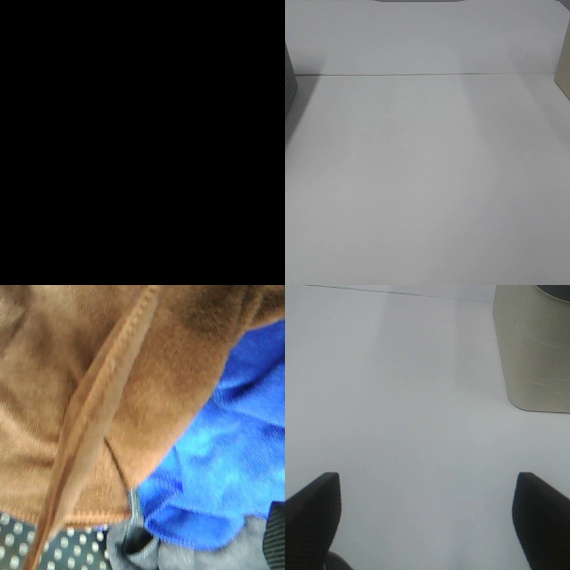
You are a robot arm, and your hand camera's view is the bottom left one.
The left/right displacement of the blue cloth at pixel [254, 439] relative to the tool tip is 6.2 centimeters to the right.
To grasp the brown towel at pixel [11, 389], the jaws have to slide left.
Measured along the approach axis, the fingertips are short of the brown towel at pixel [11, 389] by 7.4 centimeters.
